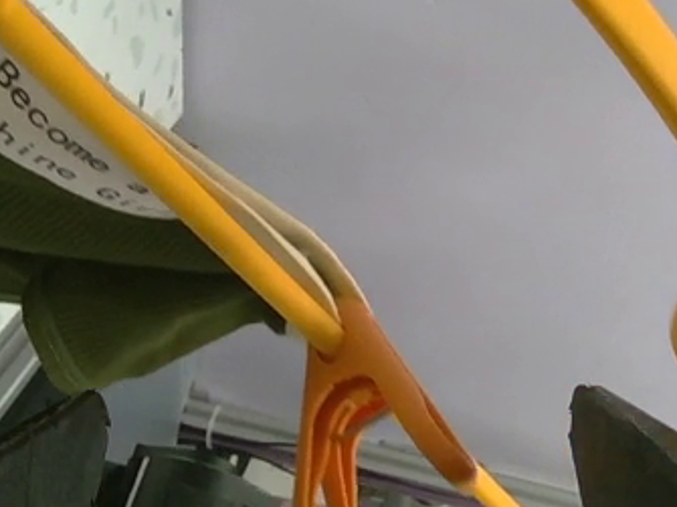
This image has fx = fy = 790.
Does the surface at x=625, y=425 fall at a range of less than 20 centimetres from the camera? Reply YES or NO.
YES
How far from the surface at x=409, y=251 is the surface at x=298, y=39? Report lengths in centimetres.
19.2
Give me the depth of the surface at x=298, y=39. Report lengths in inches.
22.1
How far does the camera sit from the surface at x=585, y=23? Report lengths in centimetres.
50.4
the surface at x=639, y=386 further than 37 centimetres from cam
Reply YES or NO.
YES
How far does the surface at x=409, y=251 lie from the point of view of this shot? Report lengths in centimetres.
64.5
